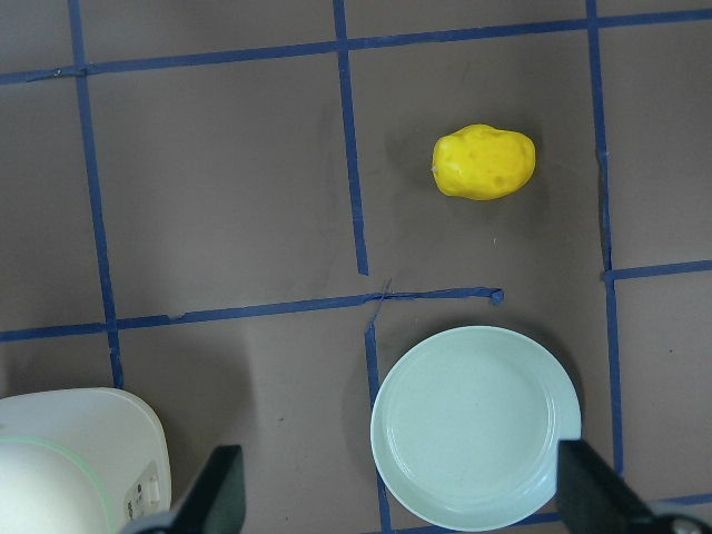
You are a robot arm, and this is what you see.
Prompt: What's the as-the-crow-flies distance from the spot at (683, 507) to the spot at (37, 205)? Answer in millimeters. Number only.
Response: 704

Prompt: What's the as-the-crow-flies distance from the spot at (288, 317) to the spot at (286, 417)? Answer in millimeters. Number only.
Response: 99

Prompt: What's the as-the-crow-flies distance from the spot at (644, 237) to the spot at (83, 357)? Answer in millimeters. Number only.
Response: 554

Prompt: Give the depth of the spot at (37, 205) relative to the camera. Answer in millimeters. Number only.
Response: 480

Prompt: How far does the spot at (286, 417) lie from the point of view of this shot? Answer in millimeters. Number only.
Response: 503

Prompt: Range to the spot at (288, 317)? Answer in millimeters. Number only.
Response: 496

Prompt: Give the depth of the spot at (644, 237) relative to the camera. Answer in millimeters. Number only.
Response: 498

Prompt: Range to the spot at (83, 357)? Answer in millimeters. Number only.
Response: 493

